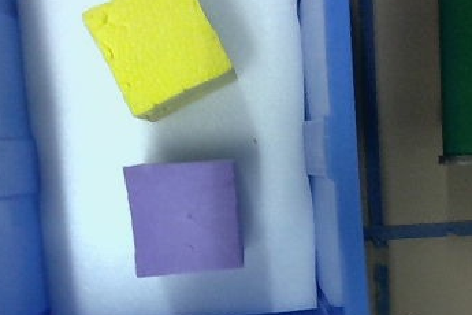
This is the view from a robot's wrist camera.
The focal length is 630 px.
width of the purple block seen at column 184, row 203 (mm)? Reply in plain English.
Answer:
From the image, the width of the purple block seen at column 184, row 203 is estimated at 56 mm.
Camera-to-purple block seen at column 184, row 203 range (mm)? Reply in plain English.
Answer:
The camera is separated from the purple block seen at column 184, row 203 by 343 mm.
